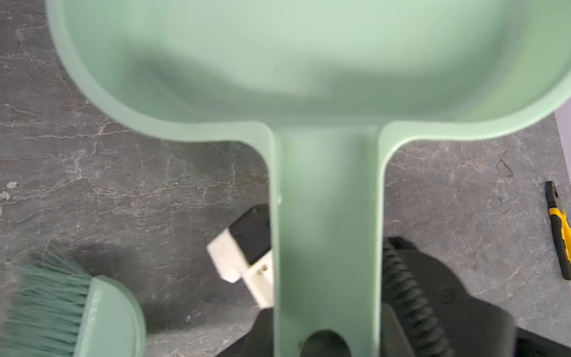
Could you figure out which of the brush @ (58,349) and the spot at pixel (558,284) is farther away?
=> the spot at pixel (558,284)
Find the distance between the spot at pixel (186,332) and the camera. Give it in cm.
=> roughly 35.1 centimeters
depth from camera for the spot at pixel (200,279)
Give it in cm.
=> roughly 36.5 centimeters
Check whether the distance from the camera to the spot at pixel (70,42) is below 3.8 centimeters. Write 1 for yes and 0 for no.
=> 0
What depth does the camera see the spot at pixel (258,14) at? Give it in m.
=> roughly 0.108 meters
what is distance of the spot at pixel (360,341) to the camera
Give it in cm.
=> roughly 7.5 centimeters
